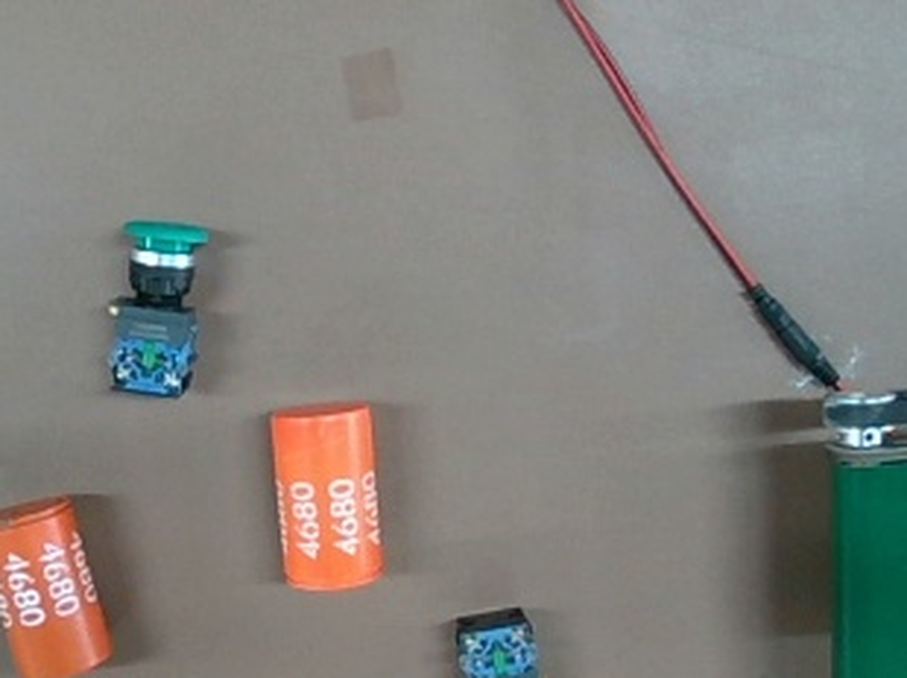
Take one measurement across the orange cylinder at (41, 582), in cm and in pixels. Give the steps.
True span ≈ 8.2 cm
Edges: (20, 507), (68, 675)
Apparent span = √((68 − 20)² + (675 − 507)²) = 175 px
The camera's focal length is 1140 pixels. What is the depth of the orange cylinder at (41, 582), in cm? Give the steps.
Depth = focal length × true span / apparent span = 1140 × 8.2 / 175 = 53.4 cm
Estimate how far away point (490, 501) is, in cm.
55.0
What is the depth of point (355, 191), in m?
0.53
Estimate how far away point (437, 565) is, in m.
0.56
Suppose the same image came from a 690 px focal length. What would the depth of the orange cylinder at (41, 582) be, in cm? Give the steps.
Depth = focal length × true span / apparent span = 690 × 8.2 / 175 = 32.3 cm
